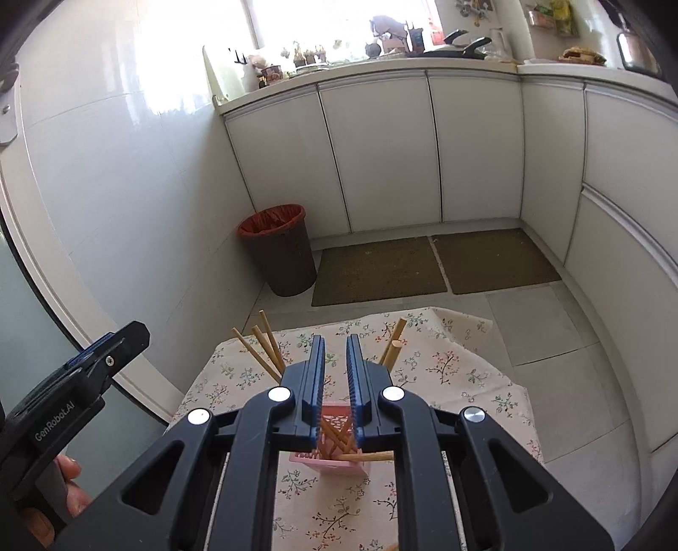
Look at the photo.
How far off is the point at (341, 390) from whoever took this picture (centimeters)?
around 38.2 cm
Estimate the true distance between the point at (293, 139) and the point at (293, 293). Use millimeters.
around 607 mm
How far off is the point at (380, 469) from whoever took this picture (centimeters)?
around 27.3 cm
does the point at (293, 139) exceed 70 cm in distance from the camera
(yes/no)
yes
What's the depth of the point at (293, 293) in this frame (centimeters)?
around 102.6 cm
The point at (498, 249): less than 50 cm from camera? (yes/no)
no
